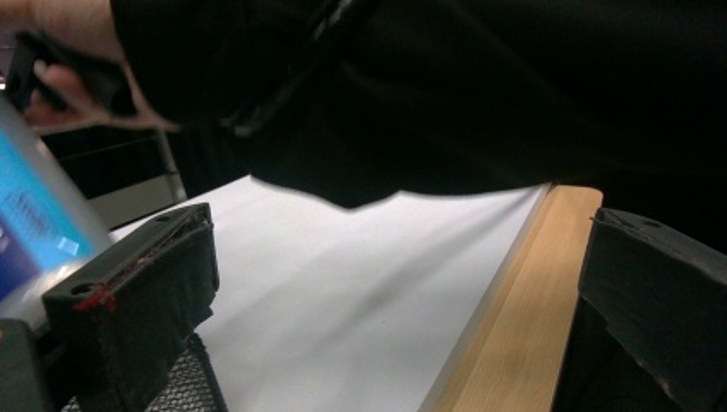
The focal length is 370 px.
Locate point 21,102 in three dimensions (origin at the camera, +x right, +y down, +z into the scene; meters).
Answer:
(-0.190, -0.058, 0.206)

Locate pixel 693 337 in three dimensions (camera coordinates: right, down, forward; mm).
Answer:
(57, 23, 64)

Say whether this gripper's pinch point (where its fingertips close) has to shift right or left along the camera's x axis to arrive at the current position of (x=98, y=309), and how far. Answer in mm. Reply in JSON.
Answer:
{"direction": "left", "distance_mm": 50}

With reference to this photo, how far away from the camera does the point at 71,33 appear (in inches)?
7.00

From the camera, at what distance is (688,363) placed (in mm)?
65

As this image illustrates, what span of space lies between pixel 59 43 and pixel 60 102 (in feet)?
0.11

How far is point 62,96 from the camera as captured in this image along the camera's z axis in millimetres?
197

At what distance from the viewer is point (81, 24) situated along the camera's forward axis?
17.5cm

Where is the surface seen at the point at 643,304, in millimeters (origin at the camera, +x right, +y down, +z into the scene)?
(54, 19, 72)

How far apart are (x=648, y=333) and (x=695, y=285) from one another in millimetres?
14

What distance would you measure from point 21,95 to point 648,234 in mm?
287

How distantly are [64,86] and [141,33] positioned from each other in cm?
6.5

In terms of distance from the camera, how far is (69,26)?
0.583 ft

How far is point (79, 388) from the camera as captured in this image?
5.9 cm

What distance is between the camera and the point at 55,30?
0.18 metres

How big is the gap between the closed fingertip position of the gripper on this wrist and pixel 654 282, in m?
0.06

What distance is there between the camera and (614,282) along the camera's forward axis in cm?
7.8

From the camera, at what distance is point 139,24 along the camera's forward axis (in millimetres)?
162
